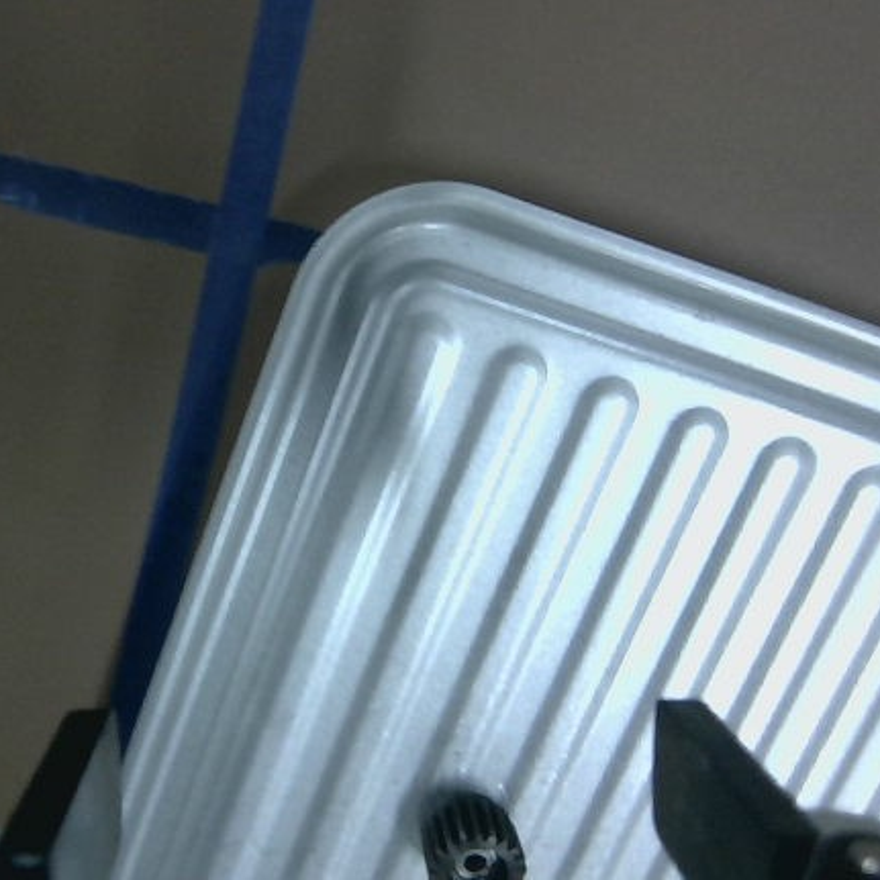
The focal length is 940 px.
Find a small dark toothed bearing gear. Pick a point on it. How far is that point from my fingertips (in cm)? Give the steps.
Where the fingertips would meet: at (382, 738), depth ≈ 16.0 cm
Small dark toothed bearing gear: at (470, 846), depth ≈ 20.2 cm
Forward = object depth - fingertip depth = 20.2 - 16.0 = 4.2 cm
Right of the fingertips ≈ 2.2 cm
Down from the fingertips ≈ 3.9 cm
Total distance = sqrt(forward^2 + right^2 + down^2) = sqrt(4.2^2 + 2.2^2 + 3.9^2) = 6.1 cm
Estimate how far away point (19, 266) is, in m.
0.186
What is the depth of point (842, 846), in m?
0.105
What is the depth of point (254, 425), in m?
0.190
